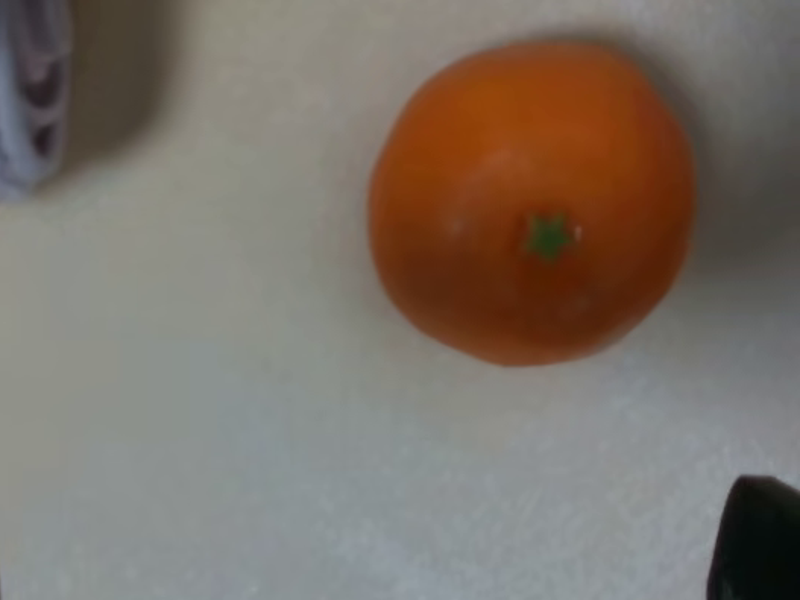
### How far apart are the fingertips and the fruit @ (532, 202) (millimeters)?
The Euclidean distance from the gripper fingertips to the fruit @ (532, 202) is 97 mm.

